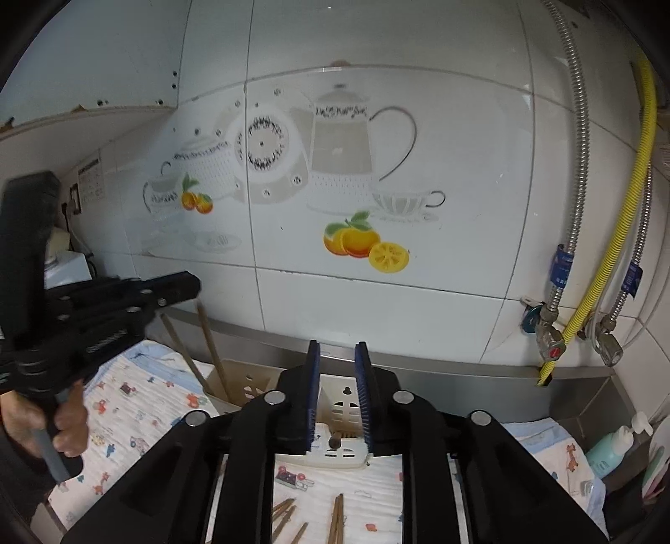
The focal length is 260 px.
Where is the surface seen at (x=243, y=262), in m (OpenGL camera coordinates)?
(-0.127, 0.032, -0.346)

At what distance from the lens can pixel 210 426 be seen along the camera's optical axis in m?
0.063

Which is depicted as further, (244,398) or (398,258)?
(244,398)

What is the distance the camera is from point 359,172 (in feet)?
0.835

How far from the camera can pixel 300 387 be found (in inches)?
3.44

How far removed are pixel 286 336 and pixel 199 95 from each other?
38.2cm

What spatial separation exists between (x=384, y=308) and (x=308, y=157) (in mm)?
205

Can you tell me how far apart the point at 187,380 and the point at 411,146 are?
1.715 ft

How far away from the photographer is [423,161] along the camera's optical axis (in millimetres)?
231

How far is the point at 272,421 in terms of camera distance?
0.226 ft

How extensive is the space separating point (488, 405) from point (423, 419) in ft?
1.209

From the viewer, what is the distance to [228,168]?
0.286 meters

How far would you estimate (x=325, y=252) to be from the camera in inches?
12.13

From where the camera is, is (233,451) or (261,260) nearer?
(233,451)

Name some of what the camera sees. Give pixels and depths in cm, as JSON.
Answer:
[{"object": "printed cloth", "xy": [138, 402], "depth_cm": 34.7}]

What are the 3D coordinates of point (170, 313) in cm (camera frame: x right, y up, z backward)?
(-32.2, -5.6, -43.0)

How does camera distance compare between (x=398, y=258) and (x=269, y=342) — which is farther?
(x=269, y=342)

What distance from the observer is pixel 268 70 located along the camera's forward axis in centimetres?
21.5
